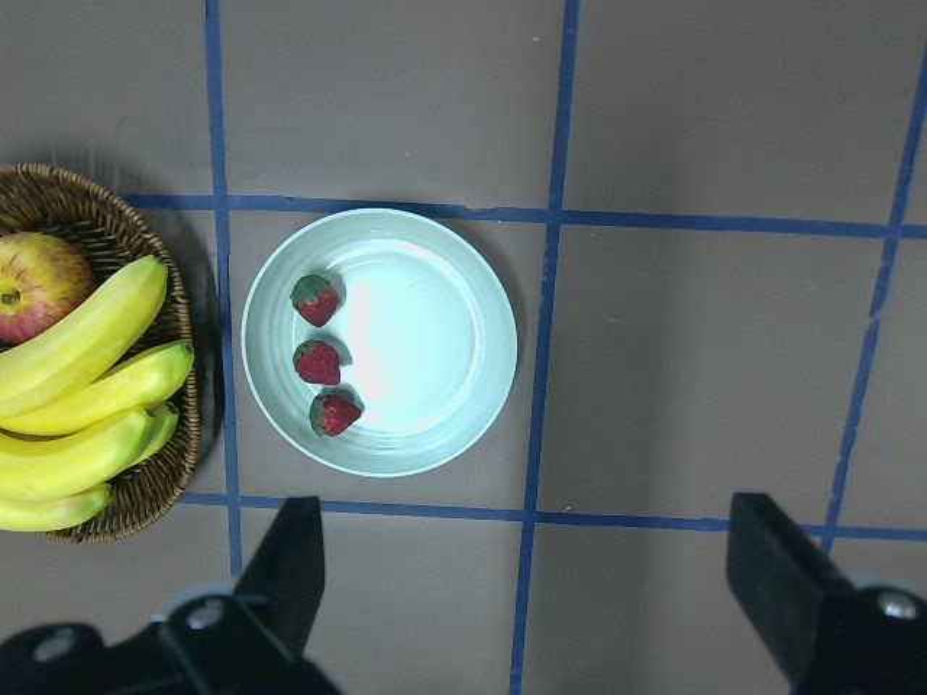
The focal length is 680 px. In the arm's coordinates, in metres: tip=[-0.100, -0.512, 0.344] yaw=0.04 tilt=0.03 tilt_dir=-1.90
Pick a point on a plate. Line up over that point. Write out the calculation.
Plate: at (442, 333)
Spot straight below the gripper: (507, 287)
Gap right in the picture ≈ -0.047 m
Gap up in the picture ≈ -0.033 m
Picture right, in the arm's axes = (cos(yaw), sin(yaw)) = (cos(0.04), sin(0.04)) = (0.999, 0.040)
Picture up, in the arm's axes = (-sin(yaw), cos(yaw)) = (-0.040, 0.999)
Move = gap right * picture right + gap up * picture up = -0.047 * (0.999, 0.040) + (-0.033) * (-0.040, 0.999) = (-0.046, -0.035) m
Target = tip + move = (-0.100, -0.512) + (-0.046, -0.035) = (-0.146, -0.547) m
Length of the move = sqrt((-0.046)^2 + (-0.035)^2) = 0.058 m
Lined up to begin with (within 0.02 m)? 0.058 >= 0.02, so no
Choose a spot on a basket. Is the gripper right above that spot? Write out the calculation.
Basket: at (152, 494)
Spot straight below the gripper: (507, 287)
Gap right in the picture ≈ -0.268 m
Gap up in the picture ≈ -0.151 m
Picture right, in the arm's axes = (cos(yaw), sin(yaw)) = (cos(0.04), sin(0.04)) = (0.999, 0.040)
Picture up, in the arm's axes = (-sin(yaw), cos(yaw)) = (-0.040, 0.999)
Move = gap right * picture right + gap up * picture up = -0.268 * (0.999, 0.040) + (-0.151) * (-0.040, 0.999) = (-0.262, -0.162) m
Target = tip + move = (-0.100, -0.512) + (-0.262, -0.162) = (-0.362, -0.674) m
Length of the move = sqrt((-0.262)^2 + (-0.162)^2) = 0.308 m
Lined up (within 0.02 m)? 0.308 >= 0.02, so no
